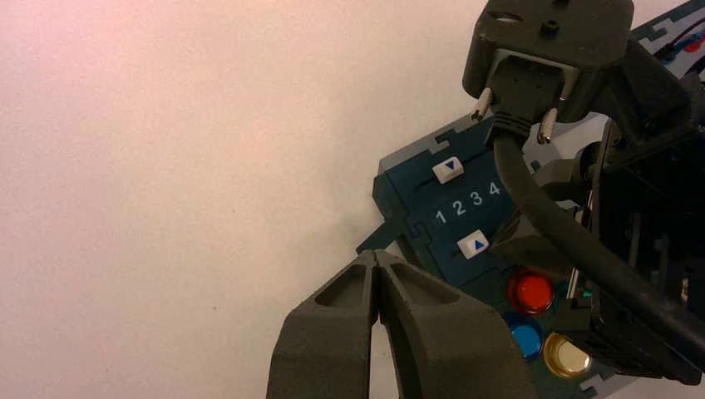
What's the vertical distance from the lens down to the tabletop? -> It's 35 cm up.
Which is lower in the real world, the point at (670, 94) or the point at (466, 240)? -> It's the point at (466, 240).
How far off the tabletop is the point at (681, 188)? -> It's 22 cm up.
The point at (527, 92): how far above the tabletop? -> It's 25 cm up.
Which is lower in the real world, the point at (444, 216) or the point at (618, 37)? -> It's the point at (444, 216).
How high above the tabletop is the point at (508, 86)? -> It's 25 cm up.
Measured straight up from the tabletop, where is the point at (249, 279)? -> Its height is 0 cm.
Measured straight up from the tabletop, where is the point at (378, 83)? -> It's 0 cm up.
